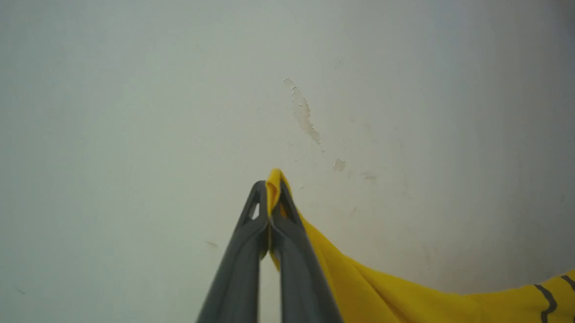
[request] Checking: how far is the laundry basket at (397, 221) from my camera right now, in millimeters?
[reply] laundry basket not visible
[request] From where the camera is, is the point at (260, 231) the more distant one compared to the pale scuffed wall at (160, 80)?
[reply] no
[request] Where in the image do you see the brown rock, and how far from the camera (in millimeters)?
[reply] not found
[request] Tell me if the point at (419, 259) is nearer to the camera than 200 millimetres.
[reply] no
[request] i need the depth for the point at (323, 123)
[millimeters]
[reply] 321 millimetres
